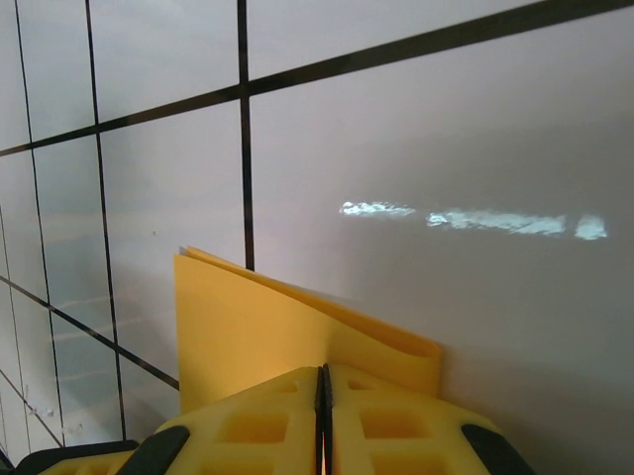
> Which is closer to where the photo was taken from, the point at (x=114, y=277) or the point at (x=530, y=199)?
Pretty sure it's the point at (x=530, y=199).
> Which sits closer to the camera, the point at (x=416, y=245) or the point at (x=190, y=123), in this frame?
The point at (x=416, y=245) is in front.
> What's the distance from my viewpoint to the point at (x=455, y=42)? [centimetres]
I'd say 6.8 cm.
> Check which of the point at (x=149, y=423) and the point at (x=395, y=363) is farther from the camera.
I'd go with the point at (x=149, y=423).
